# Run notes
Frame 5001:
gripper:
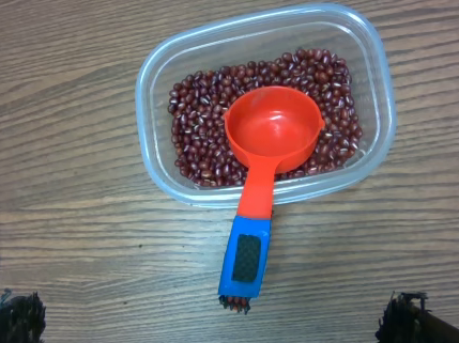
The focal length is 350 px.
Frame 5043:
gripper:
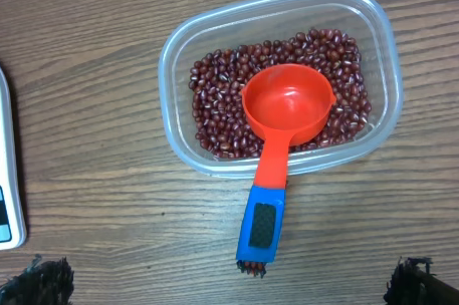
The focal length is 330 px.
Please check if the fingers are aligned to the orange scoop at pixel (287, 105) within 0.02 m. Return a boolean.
False

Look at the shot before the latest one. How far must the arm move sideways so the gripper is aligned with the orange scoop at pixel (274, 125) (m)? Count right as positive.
+0.042

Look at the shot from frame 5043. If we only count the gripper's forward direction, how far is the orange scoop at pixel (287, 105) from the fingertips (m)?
0.180

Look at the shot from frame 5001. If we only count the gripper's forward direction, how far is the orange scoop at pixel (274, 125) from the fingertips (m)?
0.183

